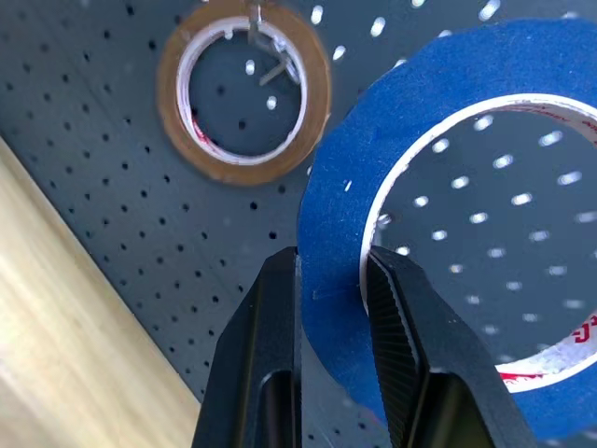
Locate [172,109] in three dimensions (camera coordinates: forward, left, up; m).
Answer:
(0.235, 0.077, 0.072)

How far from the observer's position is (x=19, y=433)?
0.752 feet

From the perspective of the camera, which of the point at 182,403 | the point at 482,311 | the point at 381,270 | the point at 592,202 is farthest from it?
the point at 182,403

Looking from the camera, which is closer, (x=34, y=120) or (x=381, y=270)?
(x=381, y=270)

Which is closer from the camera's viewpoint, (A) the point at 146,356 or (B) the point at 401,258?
(B) the point at 401,258

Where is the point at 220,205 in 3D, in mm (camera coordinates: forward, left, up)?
(262, 51, 11)

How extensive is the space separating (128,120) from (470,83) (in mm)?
238

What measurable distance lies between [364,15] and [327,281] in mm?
162

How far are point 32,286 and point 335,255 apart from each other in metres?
0.273

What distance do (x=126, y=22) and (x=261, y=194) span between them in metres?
0.140

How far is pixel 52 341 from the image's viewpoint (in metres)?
0.269

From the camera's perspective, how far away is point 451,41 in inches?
3.60

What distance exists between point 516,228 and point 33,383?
1.065 feet

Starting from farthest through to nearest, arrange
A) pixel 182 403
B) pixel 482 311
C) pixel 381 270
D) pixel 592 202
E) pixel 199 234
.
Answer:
pixel 182 403, pixel 199 234, pixel 482 311, pixel 592 202, pixel 381 270

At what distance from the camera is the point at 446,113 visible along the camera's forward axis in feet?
0.305

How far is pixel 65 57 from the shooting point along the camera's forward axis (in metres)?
0.258

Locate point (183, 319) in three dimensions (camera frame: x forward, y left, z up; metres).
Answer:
(0.321, 0.096, -0.085)

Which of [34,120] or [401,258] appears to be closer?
[401,258]

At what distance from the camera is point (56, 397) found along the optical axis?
0.838 feet

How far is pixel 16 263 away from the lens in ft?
0.882

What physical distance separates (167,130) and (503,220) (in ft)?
0.706

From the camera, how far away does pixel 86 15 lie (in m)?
0.241

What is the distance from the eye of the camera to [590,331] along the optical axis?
0.358 ft
